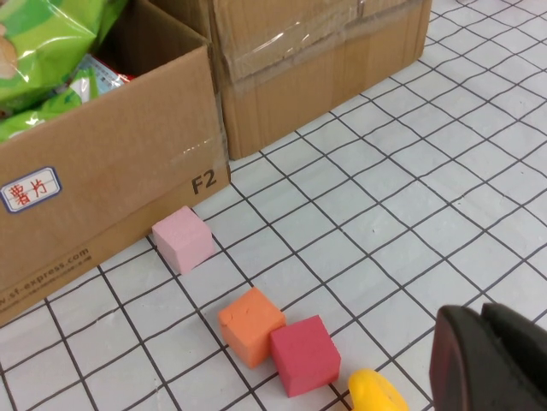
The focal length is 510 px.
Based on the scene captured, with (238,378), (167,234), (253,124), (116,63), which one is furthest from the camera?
(116,63)

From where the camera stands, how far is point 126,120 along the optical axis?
38.1 cm

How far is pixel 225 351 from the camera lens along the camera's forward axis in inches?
15.44

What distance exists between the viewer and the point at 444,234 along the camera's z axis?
449 mm

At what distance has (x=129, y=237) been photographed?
459 mm

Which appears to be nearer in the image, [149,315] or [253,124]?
[149,315]

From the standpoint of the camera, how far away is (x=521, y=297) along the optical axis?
40.2 cm

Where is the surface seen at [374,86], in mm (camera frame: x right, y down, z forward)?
(121, -146, 601)

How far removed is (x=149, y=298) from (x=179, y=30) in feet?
0.737

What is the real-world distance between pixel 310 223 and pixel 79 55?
0.234 m

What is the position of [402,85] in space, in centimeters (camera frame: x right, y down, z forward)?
(15.2, -14.7, 60.0)

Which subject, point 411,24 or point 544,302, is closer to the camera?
point 544,302

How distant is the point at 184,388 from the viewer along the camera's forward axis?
376mm

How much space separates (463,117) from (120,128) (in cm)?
36.1

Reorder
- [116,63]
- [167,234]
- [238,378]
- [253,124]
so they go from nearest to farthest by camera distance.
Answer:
[238,378] < [167,234] < [253,124] < [116,63]

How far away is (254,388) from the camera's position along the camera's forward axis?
370 mm

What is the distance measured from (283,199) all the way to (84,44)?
0.216m

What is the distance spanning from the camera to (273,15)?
43.3 cm

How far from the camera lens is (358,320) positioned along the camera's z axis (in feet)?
1.308

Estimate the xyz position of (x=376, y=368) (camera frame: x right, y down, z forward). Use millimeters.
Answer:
(76, 112, 372)

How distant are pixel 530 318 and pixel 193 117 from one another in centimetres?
30.4
